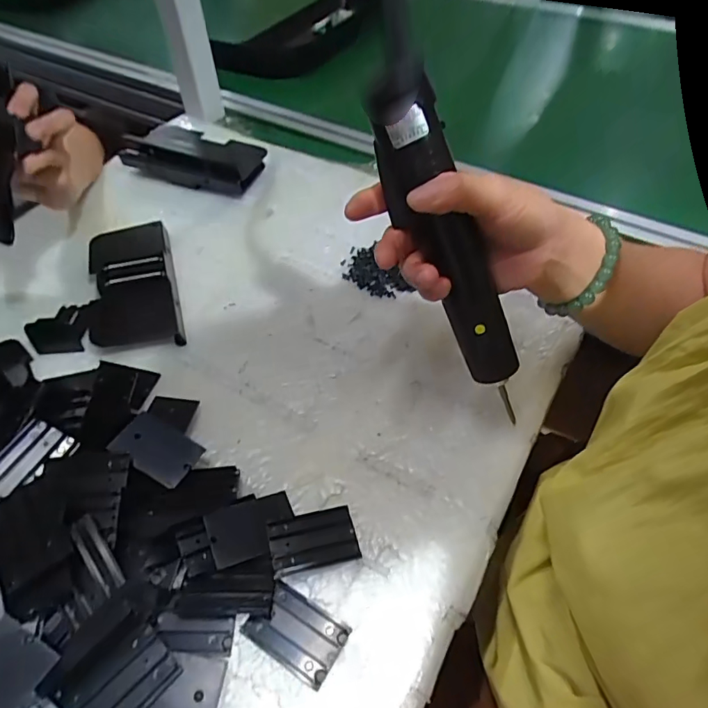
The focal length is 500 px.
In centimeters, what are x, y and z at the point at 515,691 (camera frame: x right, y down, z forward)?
(10.9, 22.8, 33.8)

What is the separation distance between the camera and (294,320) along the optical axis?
0.448m

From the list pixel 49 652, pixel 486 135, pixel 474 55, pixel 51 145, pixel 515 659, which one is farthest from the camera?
pixel 486 135

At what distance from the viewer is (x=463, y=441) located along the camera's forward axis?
36.9 centimetres

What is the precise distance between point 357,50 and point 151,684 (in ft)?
2.913

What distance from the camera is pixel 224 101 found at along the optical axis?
67.9 centimetres

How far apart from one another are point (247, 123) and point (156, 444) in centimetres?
51.9

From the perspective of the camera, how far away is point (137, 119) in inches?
34.26

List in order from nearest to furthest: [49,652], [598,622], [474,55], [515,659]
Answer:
1. [598,622]
2. [49,652]
3. [515,659]
4. [474,55]

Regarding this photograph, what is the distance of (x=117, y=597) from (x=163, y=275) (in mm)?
274

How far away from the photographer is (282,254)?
505 mm

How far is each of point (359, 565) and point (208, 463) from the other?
0.130 metres

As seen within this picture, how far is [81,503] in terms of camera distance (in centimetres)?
30.3

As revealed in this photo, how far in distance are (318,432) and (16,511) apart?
0.635 feet

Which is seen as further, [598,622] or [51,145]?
[51,145]

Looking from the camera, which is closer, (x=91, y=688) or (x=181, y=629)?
(x=91, y=688)

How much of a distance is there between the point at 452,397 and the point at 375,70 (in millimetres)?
738

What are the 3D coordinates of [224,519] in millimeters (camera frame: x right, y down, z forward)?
(-82, 105, 318)

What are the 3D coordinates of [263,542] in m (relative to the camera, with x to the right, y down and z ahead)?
(-0.057, 0.117, 0.312)

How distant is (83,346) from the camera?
16.72 inches

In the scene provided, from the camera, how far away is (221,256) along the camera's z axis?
502 millimetres

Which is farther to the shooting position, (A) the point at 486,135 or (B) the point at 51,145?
(A) the point at 486,135

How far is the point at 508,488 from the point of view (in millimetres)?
346
